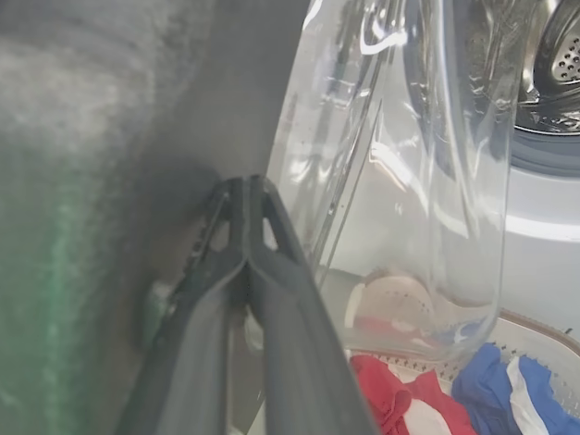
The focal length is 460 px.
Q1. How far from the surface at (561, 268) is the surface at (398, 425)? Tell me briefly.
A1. Estimated: 29.2 centimetres.

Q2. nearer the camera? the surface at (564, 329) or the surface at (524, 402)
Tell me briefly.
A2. The surface at (524, 402) is closest.

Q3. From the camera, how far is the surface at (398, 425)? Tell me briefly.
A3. Estimated at 51.3 centimetres.

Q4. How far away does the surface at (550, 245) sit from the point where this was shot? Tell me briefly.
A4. Depth: 58.4 centimetres.

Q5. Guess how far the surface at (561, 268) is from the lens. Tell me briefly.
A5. Around 60.3 centimetres.

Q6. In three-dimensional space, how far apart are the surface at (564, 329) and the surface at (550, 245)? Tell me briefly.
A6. It comes to 15.8 centimetres.

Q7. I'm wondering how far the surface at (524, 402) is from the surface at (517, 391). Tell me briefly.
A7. Approximately 1.8 centimetres.

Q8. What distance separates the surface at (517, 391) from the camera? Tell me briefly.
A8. Around 54.5 centimetres.

